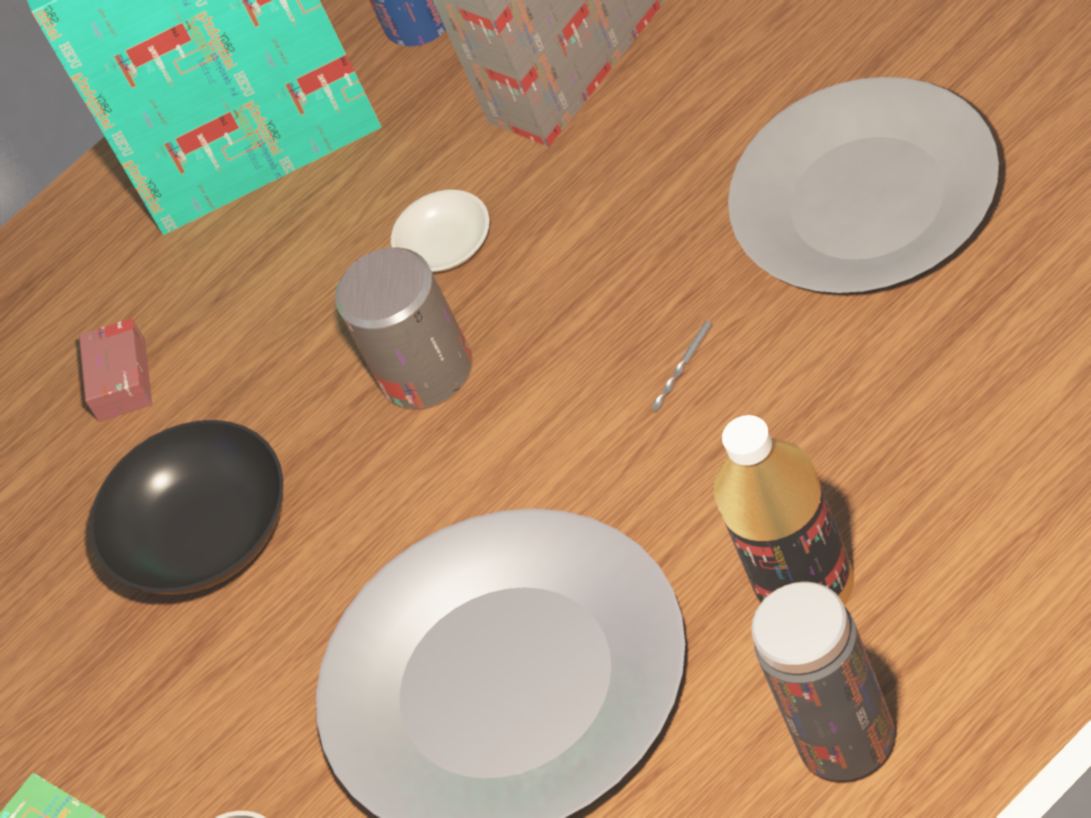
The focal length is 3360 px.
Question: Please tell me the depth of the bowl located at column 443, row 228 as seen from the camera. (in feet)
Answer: 8.5

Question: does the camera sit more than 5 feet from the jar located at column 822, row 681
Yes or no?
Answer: yes

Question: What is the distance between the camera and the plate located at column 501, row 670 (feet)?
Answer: 7.7

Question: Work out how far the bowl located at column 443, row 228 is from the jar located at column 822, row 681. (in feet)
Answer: 2.1

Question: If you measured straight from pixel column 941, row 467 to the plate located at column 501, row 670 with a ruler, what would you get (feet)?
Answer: 1.1

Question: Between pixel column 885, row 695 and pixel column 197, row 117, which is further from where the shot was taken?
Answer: pixel column 197, row 117

